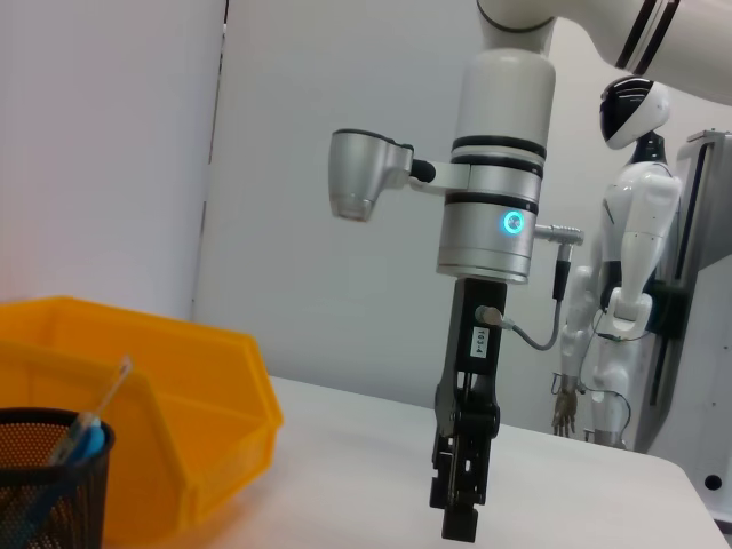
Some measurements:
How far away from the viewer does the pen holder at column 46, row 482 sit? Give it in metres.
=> around 0.312 m
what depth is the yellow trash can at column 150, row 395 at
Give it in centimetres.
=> around 41.1 cm
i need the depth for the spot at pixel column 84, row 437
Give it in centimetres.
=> around 34.9 cm
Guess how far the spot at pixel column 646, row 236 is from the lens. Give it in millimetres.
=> around 1713 mm
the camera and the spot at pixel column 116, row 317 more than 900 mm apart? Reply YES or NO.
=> NO
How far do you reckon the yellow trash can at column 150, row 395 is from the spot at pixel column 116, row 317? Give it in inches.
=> around 6.9 in
